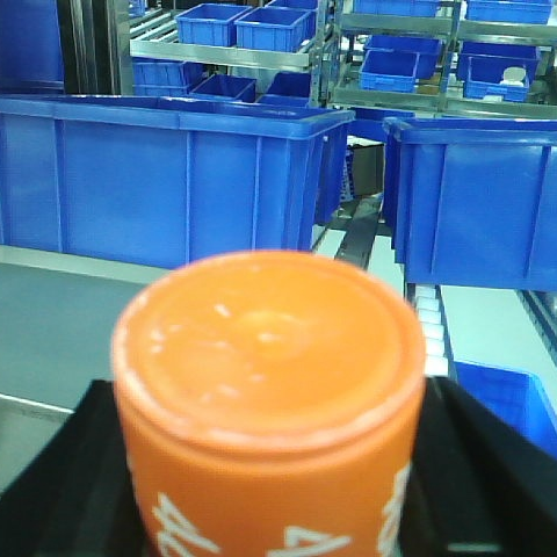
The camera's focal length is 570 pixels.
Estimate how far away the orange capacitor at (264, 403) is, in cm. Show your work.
Actual size ≈ 4.3 cm
Edge pixels: (116, 403), (421, 403)
Size in the image = 421 - 116 = 305 px
Depth = focal length * actual size / size in the image = 570 * 4.3 / 305 = 8.0 cm
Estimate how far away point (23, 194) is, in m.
0.578
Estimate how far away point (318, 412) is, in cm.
7.3
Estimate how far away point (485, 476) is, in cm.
8.4
